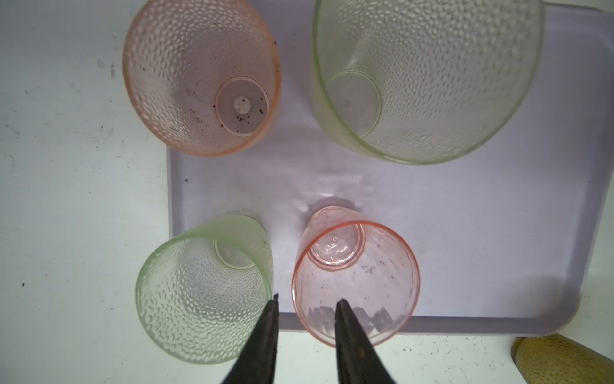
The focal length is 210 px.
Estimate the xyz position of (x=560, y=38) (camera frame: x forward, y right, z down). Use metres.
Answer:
(0.180, 0.213, -0.116)

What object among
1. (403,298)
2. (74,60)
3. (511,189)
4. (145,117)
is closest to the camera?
(145,117)

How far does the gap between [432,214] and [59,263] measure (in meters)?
0.34

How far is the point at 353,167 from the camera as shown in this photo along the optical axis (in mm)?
189

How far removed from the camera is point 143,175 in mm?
186

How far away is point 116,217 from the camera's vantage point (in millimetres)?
190

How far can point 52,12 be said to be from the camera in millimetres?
166

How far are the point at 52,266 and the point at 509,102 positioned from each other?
0.34 m

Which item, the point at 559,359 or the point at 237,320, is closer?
the point at 237,320

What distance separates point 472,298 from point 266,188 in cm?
22.3

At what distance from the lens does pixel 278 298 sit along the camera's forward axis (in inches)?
8.08

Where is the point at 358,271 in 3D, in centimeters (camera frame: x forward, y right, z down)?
(19.5, 4.7, 7.1)

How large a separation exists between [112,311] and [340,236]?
8.81 inches

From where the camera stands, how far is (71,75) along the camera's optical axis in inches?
6.79

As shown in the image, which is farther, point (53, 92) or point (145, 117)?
point (53, 92)

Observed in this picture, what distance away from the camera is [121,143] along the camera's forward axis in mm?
181

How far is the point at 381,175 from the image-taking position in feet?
0.63
